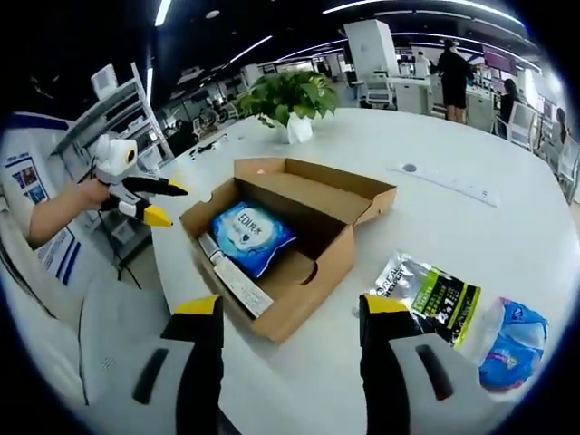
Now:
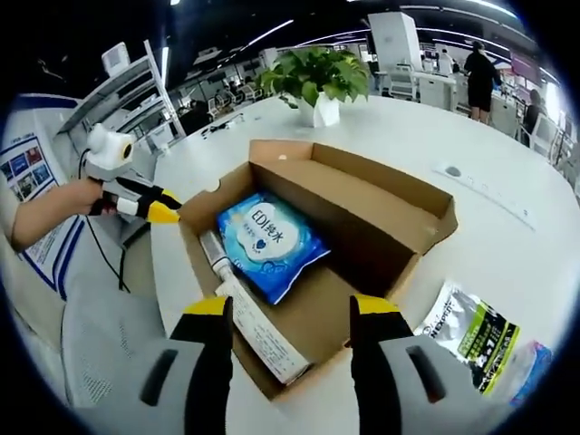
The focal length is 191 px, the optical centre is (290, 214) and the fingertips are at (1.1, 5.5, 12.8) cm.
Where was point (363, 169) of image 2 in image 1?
[324, 176]
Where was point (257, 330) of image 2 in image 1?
[244, 288]
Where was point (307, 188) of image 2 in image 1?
[280, 193]
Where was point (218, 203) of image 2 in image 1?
[212, 210]
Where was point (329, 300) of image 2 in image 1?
[295, 272]
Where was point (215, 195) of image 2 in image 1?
[208, 204]
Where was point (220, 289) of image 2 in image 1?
[216, 268]
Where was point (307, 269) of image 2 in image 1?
[280, 251]
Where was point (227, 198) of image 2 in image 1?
[218, 206]
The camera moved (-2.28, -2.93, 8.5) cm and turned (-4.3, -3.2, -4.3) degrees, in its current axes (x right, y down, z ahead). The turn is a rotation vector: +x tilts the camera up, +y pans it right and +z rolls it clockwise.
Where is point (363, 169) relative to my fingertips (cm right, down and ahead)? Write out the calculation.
Match in image 1: (324, 176)
Lens distortion: too large to triangulate
Estimated depth ≈ 31.1 cm
Right of the camera ≈ 12.9 cm
Down from the camera ≈ -7.7 cm
From the fingertips = (right, down, depth) − fingertips = (12.9, -7.7, 31.1) − (1.1, 5.5, 12.8) = (11.8, -13.2, 18.3) cm
Is that point where the fingertips would close? no
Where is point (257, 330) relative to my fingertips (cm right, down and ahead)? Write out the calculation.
Match in image 1: (244, 288)
Lens distortion: too large to triangulate
Estimated depth ≈ 13.8 cm
Right of the camera ≈ -2.7 cm
Down from the camera ≈ 9.8 cm
From the fingertips = (right, down, depth) − fingertips = (-2.7, 9.8, 13.8) − (1.1, 5.5, 12.8) = (-3.8, 4.3, 1.0) cm
Is that point where the fingertips would close? no
